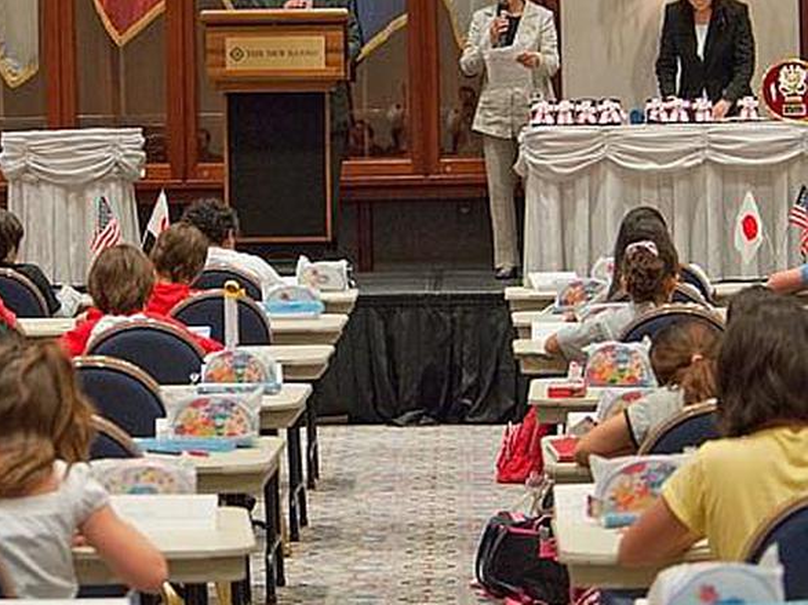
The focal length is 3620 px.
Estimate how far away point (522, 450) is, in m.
13.855
